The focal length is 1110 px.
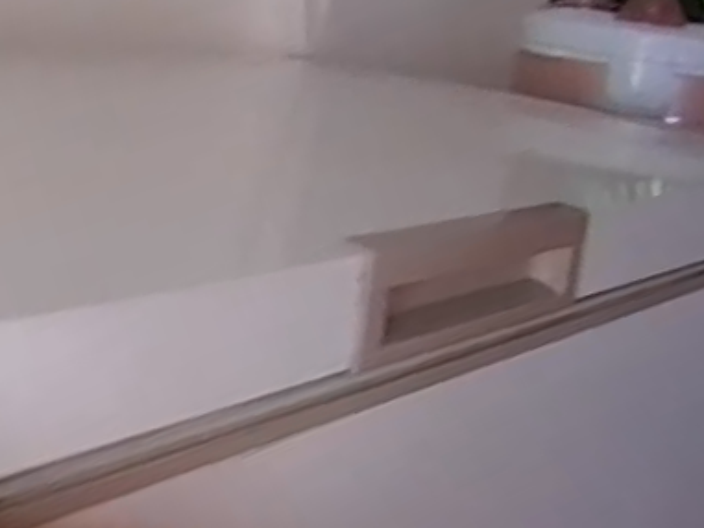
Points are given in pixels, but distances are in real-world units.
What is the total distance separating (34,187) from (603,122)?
0.561m

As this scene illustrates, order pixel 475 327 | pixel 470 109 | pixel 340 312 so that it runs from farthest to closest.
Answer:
pixel 470 109 → pixel 475 327 → pixel 340 312

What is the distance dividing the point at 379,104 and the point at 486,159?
0.133 m

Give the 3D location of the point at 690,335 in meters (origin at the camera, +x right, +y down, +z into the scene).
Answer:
(0.246, 0.052, 0.819)

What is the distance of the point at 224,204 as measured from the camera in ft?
4.010

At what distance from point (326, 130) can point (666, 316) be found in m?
0.493

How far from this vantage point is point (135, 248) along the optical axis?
1143 mm

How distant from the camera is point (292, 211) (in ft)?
3.799

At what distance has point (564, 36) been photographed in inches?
46.99

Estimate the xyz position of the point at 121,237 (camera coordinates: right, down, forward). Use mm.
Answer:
(-240, -28, 1141)

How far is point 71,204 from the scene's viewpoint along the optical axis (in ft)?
3.694

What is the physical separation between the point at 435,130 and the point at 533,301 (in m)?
0.625

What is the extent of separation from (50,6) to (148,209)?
0.232 m

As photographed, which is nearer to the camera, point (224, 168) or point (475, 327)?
point (475, 327)

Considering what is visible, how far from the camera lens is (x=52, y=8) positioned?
3.635ft

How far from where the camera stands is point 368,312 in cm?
42.0

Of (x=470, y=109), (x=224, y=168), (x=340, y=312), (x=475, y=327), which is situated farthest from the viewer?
(x=224, y=168)

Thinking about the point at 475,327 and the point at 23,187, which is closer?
the point at 475,327

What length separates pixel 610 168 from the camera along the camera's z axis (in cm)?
98.8

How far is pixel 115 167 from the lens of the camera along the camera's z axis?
1156mm

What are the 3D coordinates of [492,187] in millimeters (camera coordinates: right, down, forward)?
(141, -78, 1123)

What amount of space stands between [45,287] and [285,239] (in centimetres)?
25.2

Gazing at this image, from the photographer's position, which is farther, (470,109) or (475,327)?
(470,109)
